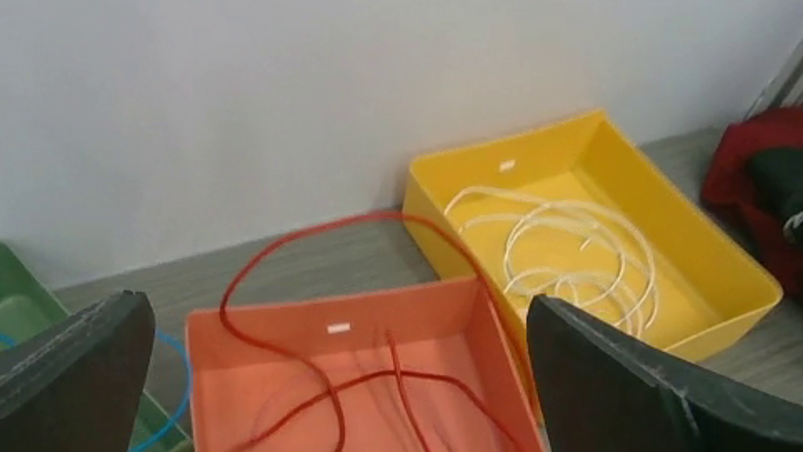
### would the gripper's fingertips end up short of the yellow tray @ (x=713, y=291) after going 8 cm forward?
yes

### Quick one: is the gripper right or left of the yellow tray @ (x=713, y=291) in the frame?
left

